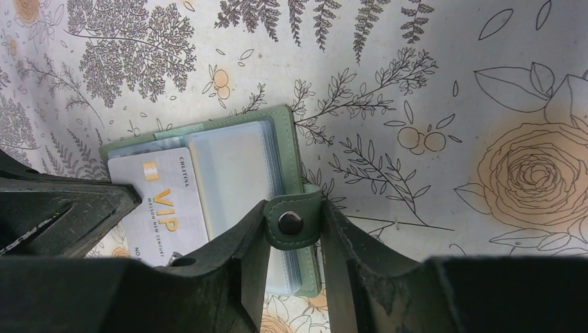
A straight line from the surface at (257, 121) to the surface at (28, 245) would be sixteen centimetres long.
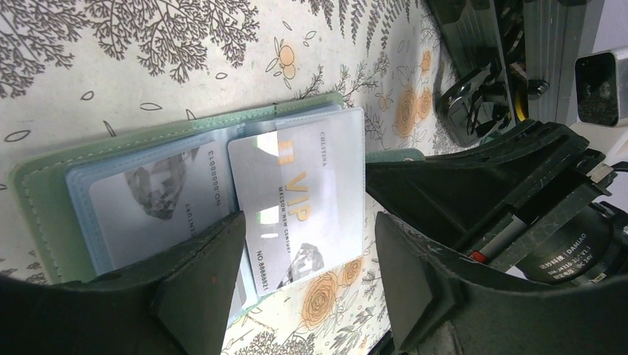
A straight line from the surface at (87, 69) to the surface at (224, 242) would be seven centimetres long.
